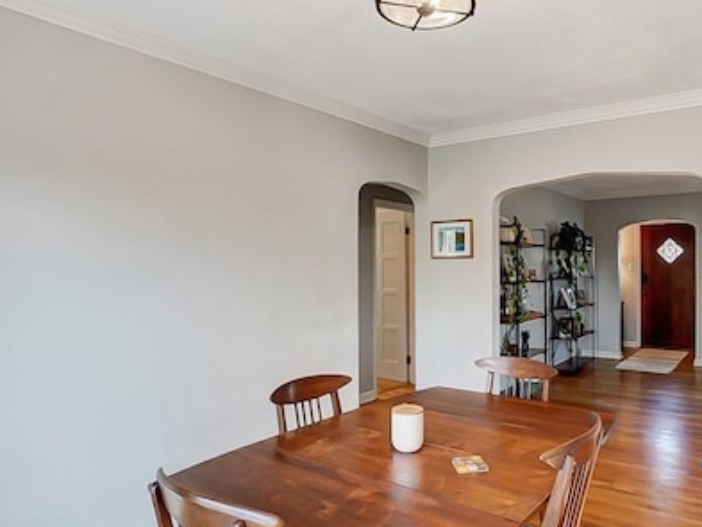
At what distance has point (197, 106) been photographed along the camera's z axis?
2.86 m

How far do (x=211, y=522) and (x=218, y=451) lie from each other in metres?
1.97

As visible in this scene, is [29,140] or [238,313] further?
[238,313]

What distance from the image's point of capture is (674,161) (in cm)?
313

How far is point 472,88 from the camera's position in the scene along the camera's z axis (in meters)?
3.17

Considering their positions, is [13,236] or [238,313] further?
[238,313]

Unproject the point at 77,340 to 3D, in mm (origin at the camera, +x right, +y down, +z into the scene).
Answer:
(-1135, 329, 2421)

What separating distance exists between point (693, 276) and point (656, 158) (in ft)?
20.2

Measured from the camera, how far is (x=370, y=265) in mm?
5463

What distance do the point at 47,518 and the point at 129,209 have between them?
1.33 meters

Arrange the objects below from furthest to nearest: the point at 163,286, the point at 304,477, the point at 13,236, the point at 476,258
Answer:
1. the point at 476,258
2. the point at 163,286
3. the point at 13,236
4. the point at 304,477

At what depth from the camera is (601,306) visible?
25.6 ft

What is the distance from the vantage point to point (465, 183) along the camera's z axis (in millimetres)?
4172

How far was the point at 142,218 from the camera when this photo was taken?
2.64 m

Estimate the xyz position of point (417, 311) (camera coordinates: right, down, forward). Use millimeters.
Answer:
(579, 412, 4458)

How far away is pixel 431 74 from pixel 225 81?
1.11 m

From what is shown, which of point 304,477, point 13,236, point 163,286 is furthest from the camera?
point 163,286

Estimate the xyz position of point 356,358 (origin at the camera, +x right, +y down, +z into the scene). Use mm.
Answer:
(56, 671, 3758)

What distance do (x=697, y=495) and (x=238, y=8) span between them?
3.57 metres

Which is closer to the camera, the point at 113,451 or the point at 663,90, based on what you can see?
the point at 113,451

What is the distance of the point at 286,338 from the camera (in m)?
3.29

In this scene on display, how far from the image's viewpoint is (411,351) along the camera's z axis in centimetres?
595

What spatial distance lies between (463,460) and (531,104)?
2.57 meters
